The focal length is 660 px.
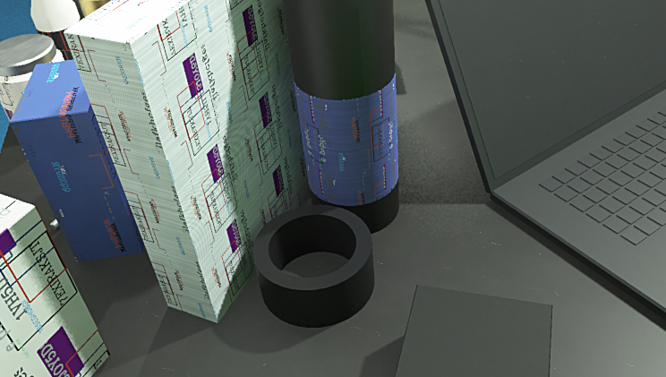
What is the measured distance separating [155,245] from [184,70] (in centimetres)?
15.6

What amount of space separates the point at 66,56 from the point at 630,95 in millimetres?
676

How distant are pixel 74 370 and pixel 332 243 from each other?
0.791ft

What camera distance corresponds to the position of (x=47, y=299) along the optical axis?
478 millimetres

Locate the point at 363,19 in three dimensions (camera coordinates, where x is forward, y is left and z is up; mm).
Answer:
(498, -23, 127)

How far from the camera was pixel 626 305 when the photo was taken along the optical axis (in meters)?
0.547

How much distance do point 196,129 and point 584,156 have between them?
0.411 m

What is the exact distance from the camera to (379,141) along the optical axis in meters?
0.576

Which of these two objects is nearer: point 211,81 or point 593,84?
point 211,81

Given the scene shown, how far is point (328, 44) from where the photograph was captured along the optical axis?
508 mm

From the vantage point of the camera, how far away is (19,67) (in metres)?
0.753

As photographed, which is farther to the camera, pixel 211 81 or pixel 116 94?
pixel 211 81

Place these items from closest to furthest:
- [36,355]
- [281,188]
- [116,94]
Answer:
[116,94] → [36,355] → [281,188]

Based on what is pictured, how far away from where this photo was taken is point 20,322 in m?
0.460

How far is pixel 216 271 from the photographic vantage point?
549 millimetres

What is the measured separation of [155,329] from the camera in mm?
572

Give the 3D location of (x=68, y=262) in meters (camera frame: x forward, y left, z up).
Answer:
(0.645, 0.257, -0.072)

